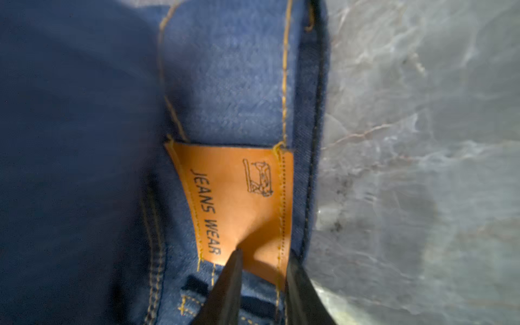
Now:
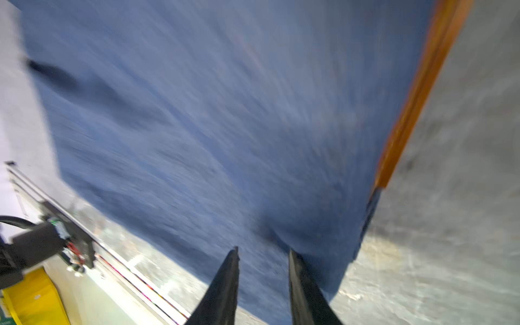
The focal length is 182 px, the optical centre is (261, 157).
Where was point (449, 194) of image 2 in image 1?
[386, 254]
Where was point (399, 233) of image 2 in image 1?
[353, 302]
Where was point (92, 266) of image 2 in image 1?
out of view
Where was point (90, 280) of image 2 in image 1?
out of view
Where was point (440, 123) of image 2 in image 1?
[351, 179]
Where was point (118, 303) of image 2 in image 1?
out of view
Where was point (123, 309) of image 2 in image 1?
out of view
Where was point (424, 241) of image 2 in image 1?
[380, 311]
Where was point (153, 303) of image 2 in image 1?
out of view
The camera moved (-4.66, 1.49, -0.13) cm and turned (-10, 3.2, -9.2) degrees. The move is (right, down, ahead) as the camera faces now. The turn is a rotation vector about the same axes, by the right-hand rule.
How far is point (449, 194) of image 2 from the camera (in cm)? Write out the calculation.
Match in image 1: (386, 254)
Lens distortion: small, but non-square pixels can throw off triangulation
Depth by eye ≈ 8.5 cm
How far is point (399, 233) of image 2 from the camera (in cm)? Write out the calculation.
Match in image 1: (353, 302)
Lens distortion: small, but non-square pixels can throw off triangulation
Depth by eye ≈ 9.9 cm
